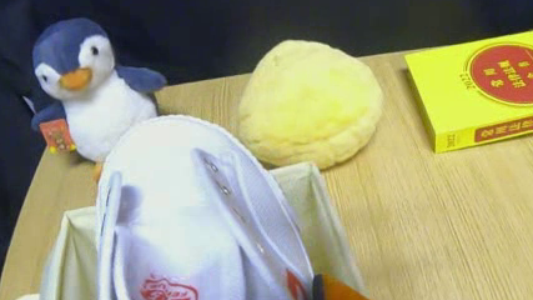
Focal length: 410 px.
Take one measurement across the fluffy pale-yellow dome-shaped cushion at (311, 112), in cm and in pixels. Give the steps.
Real size ~ 15.3 cm
Edge pixels: (247, 82), (370, 140)
Size in the image = sqrt((370 - 247)**2 + (140 - 82)**2) = 136 px
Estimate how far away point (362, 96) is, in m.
0.430
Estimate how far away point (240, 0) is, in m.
0.656
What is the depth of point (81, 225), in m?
0.266
